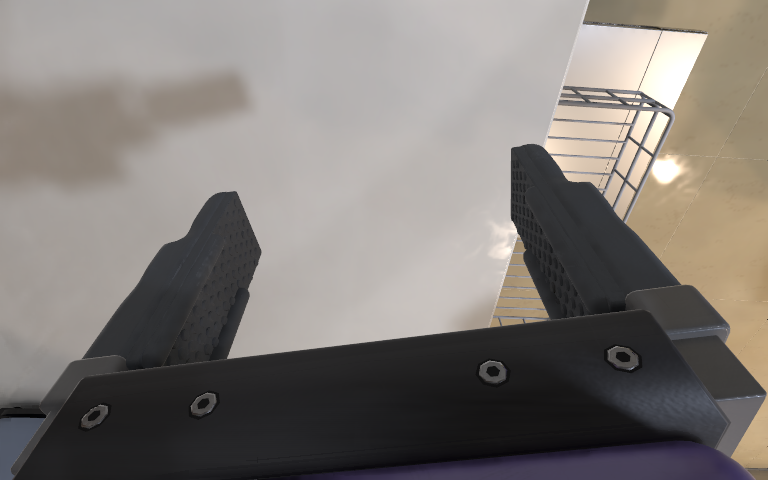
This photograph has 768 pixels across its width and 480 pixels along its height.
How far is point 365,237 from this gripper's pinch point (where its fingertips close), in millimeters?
284

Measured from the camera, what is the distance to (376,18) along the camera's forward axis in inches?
12.58

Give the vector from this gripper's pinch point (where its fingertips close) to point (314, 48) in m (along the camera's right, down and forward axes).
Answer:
(-0.052, -0.137, 0.178)

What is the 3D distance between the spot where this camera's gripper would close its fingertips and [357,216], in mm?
270

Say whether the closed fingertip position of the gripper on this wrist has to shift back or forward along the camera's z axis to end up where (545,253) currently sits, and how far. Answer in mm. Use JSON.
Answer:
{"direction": "back", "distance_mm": 35}

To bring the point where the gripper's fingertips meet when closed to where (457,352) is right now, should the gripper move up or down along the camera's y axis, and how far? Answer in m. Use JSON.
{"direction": "down", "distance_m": 0.030}

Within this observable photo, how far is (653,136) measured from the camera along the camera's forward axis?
3.593ft

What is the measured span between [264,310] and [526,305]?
1.405m

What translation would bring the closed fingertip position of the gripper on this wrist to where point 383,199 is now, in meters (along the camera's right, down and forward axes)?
(0.002, -0.026, 0.257)

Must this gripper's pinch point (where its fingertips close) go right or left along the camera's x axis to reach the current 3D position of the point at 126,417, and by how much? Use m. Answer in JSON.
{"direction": "left", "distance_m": 0.037}

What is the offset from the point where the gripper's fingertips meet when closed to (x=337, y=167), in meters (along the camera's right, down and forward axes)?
(-0.040, -0.054, 0.237)

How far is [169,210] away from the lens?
1.363 feet

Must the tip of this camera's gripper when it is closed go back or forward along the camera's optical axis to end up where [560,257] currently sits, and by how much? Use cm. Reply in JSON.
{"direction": "back", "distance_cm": 5.7}

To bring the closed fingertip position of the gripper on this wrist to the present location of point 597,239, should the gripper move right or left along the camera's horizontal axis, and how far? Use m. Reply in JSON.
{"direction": "right", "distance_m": 0.050}

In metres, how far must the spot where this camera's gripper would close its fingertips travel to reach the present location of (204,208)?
0.058

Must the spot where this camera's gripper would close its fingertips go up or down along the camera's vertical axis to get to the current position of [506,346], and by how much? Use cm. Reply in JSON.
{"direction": "down", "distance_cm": 2.9}

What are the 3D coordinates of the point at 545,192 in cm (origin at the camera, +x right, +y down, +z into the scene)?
(4.4, -1.3, 11.5)

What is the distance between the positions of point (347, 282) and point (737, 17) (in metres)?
1.307

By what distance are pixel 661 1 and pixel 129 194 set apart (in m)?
1.294

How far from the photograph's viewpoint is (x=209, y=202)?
143mm
